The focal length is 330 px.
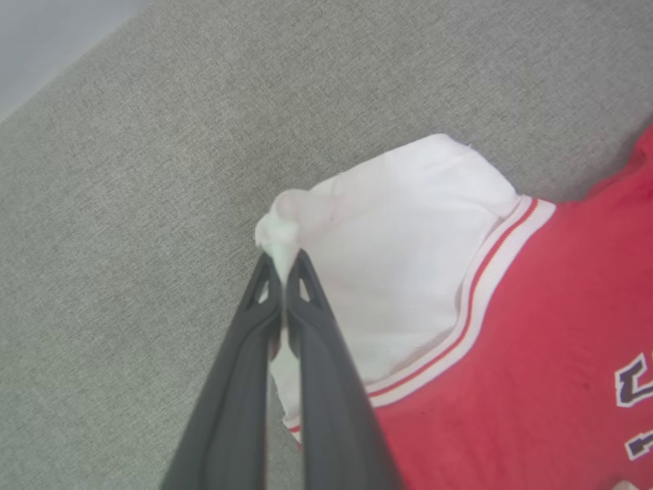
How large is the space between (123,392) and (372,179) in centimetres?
17.9

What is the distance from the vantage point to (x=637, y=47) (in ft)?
0.629

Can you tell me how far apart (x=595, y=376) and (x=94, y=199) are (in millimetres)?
294

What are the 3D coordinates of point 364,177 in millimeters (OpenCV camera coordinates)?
(19, -35, 171)

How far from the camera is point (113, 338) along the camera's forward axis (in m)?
0.177

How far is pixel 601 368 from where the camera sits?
182mm

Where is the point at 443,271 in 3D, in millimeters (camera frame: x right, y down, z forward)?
(59, 13, 173)

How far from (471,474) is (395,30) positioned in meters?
0.244

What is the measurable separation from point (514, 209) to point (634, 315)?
3.44 inches

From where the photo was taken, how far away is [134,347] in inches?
6.96

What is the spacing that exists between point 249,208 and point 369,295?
0.259 feet

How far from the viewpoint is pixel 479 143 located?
0.185 metres

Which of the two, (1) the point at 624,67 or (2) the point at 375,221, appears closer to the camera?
(2) the point at 375,221

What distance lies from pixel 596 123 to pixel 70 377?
1.076ft

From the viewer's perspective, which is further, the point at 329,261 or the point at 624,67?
the point at 624,67

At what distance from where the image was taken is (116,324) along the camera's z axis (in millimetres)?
177

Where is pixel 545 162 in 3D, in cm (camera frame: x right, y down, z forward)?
(11.9, -4.5, 18.6)

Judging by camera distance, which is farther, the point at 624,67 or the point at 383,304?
the point at 624,67

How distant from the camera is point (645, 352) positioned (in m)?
0.183

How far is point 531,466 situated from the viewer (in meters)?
0.180

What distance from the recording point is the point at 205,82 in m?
0.188
